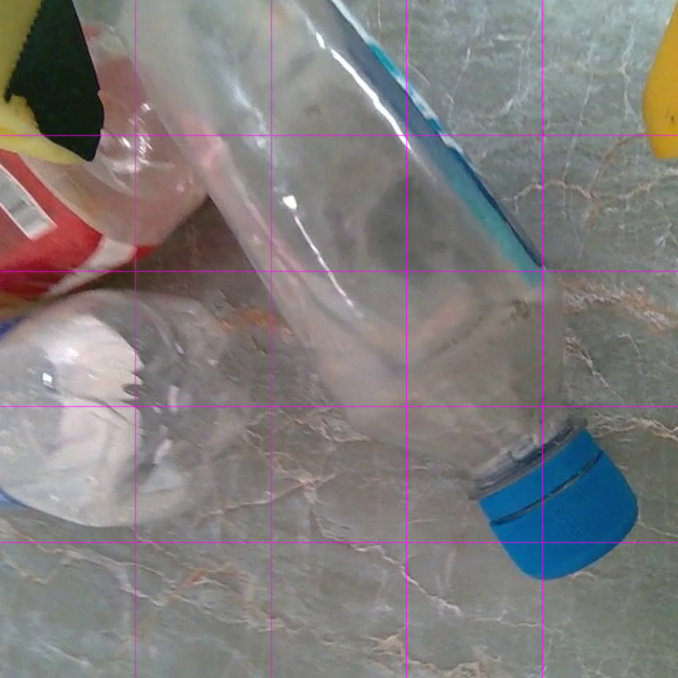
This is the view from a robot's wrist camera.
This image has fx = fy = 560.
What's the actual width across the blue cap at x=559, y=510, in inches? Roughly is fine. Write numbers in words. one inch
